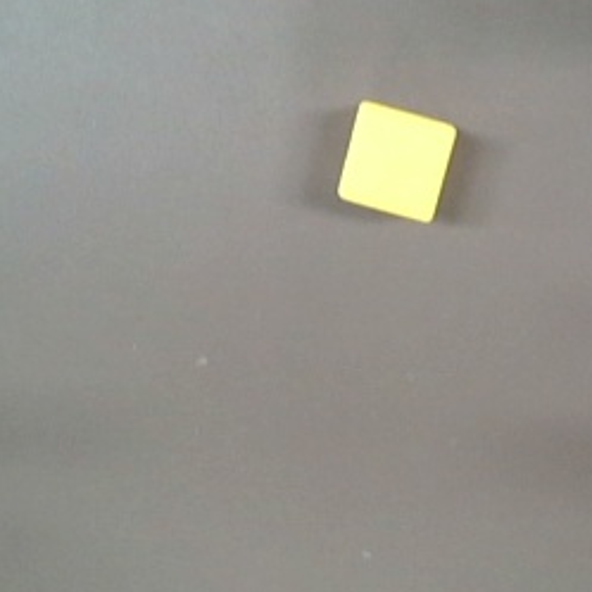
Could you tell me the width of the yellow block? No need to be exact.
0.05 m
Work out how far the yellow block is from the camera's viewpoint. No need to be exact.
0.46 m
